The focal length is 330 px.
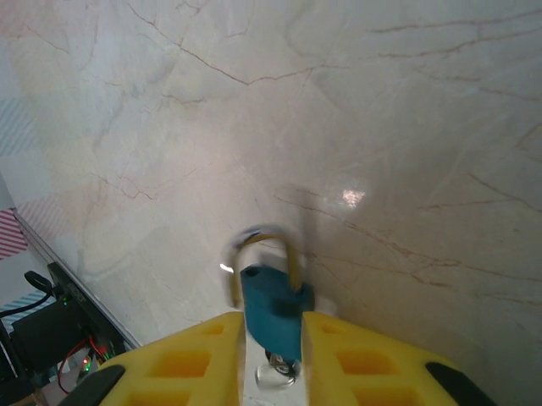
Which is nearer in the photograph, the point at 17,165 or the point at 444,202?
the point at 444,202

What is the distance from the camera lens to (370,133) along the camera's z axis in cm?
6.9

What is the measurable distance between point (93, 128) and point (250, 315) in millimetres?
133

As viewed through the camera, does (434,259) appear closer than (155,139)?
Yes

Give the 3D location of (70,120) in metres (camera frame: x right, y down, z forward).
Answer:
(-0.116, -0.049, 0.194)

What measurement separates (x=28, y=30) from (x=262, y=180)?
0.191 m

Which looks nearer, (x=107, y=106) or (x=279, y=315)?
(x=279, y=315)

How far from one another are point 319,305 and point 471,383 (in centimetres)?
4.6

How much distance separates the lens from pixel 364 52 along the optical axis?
0.210 feet

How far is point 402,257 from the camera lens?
0.074 meters

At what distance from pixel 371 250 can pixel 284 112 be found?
40mm

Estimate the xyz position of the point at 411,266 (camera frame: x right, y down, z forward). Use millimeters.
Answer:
(32, 14, 73)

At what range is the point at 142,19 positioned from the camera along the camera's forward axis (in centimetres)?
11.0

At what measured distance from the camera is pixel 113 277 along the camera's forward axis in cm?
25.3

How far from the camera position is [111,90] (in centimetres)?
14.5

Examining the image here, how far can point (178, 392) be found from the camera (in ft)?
0.193

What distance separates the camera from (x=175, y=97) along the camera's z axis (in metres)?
0.113

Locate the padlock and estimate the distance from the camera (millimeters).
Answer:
(269, 296), 98 millimeters
